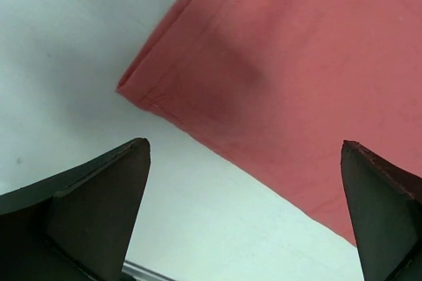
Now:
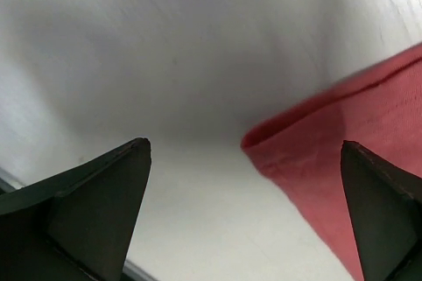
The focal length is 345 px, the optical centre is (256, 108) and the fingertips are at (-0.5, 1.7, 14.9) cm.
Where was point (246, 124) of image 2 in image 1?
[117, 74]
